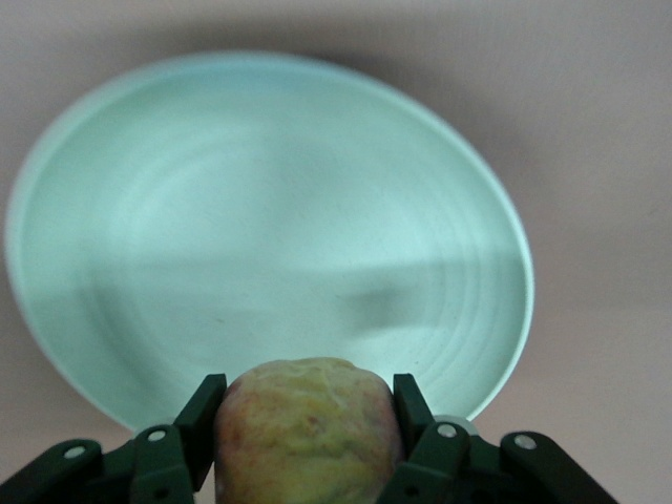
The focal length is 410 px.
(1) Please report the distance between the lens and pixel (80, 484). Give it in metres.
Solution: Approximately 0.099 m.
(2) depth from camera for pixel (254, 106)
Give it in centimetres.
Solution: Approximately 15.0 cm.
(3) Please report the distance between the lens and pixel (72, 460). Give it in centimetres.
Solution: Approximately 10.3 cm.
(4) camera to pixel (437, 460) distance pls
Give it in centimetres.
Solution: Approximately 10.0 cm.
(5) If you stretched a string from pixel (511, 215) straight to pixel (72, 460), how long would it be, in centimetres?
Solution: Approximately 16.4 cm.
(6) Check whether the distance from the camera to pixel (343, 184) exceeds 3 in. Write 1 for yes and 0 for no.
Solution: 1
